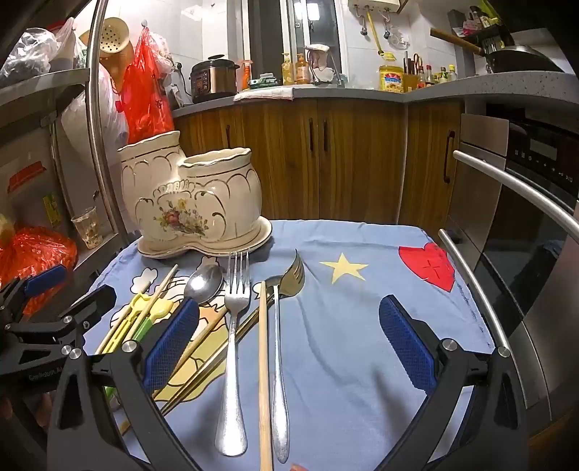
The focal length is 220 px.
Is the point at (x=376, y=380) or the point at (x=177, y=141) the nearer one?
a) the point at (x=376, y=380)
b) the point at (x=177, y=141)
a) the point at (x=376, y=380)
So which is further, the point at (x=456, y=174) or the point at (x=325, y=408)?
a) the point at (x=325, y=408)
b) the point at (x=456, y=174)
b) the point at (x=456, y=174)
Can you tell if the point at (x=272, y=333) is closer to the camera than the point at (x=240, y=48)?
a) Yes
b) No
a) Yes
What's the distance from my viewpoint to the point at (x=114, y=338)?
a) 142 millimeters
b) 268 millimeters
a) 142 millimeters
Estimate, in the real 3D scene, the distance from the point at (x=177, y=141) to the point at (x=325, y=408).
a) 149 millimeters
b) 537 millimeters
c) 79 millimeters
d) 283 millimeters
d) 283 millimeters
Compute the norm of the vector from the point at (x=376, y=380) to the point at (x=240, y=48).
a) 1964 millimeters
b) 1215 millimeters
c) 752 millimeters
a) 1964 millimeters
